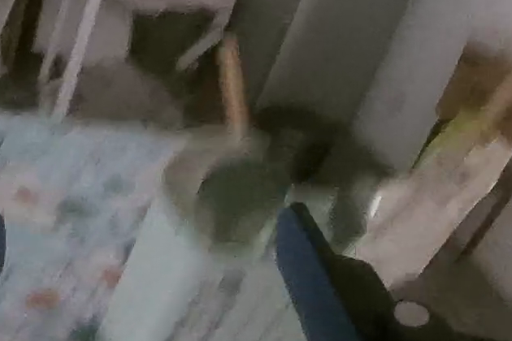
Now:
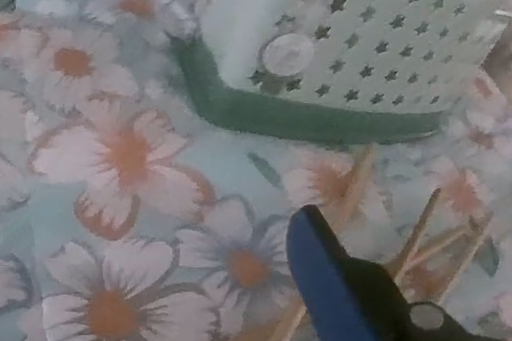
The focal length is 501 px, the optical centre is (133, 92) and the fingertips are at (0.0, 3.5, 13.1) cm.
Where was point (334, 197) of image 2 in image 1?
out of view
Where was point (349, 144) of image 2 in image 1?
out of view
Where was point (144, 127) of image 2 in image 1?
out of view
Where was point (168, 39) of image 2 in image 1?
[71, 330]
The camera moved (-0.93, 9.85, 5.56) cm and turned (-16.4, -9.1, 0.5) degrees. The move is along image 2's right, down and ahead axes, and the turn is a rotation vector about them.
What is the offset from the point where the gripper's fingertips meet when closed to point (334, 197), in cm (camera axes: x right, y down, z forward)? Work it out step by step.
Match in image 1: out of view, so can't triangulate
Depth by eye ≈ 22.8 cm
Right of the camera ≈ 9.9 cm
Down from the camera ≈ 5.2 cm
From the fingertips = (right, down, depth) - fingertips = (9.9, 5.2, 22.8) - (0.0, 3.5, 13.1) = (9.9, 1.7, 9.7) cm
Between the fingers? no
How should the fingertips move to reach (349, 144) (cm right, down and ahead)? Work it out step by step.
Match in image 1: out of view, so can't triangulate
Depth by eye ≈ 26.4 cm
Right of the camera ≈ 12.2 cm
Down from the camera ≈ 2.9 cm
From the fingertips = (right, down, depth) - fingertips = (12.2, 2.9, 26.4) - (0.0, 3.5, 13.1) = (12.2, -0.6, 13.3) cm
Between the fingers? no
